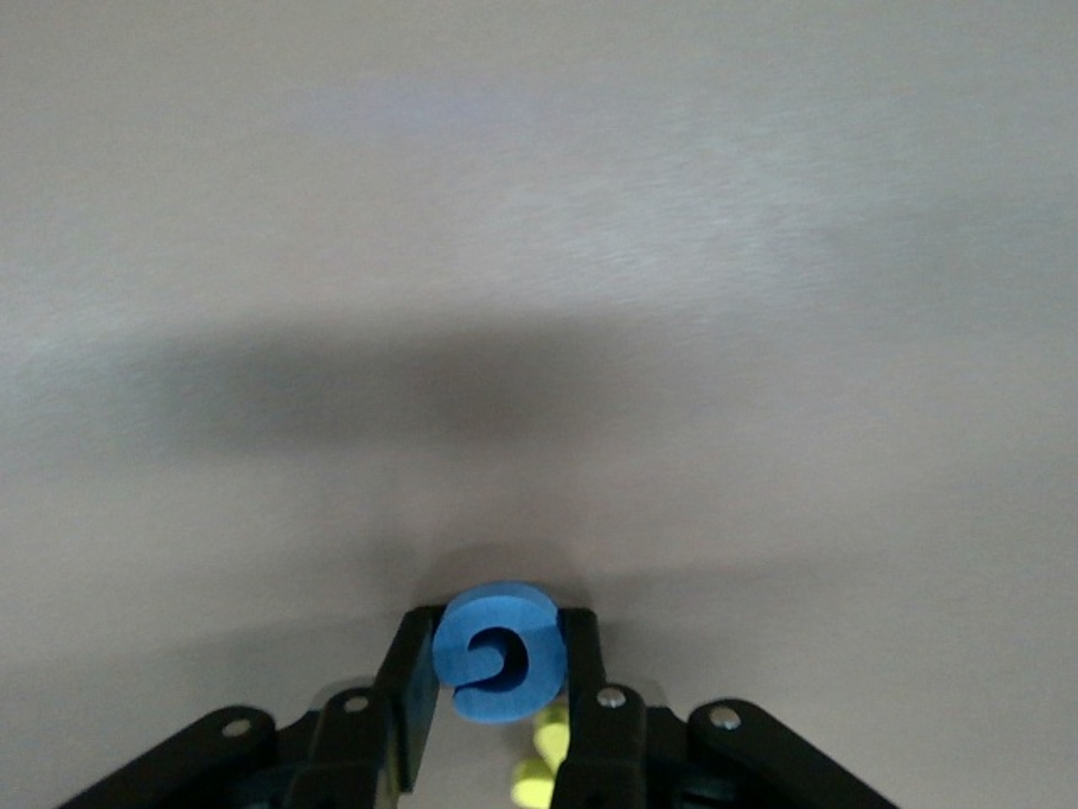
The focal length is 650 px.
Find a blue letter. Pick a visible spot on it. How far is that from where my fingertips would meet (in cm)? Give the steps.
Where the fingertips would meet: at (500, 644), depth ~ 16.4 cm
Blue letter: at (496, 654), depth ~ 14.8 cm
Ahead = object depth - fingertip depth = 14.8 - 16.4 = -1.6 cm
Right of the fingertips ~ 0.0 cm
Down from the fingertips ~ -0.4 cm
Distance = sqrt(ahead**2 + right**2 + down**2) = sqrt((-1.6)**2 + 0.0**2 + (-0.4)**2) = 1.6 cm
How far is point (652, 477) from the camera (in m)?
0.151
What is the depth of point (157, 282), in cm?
14.5
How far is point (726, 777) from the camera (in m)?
0.100
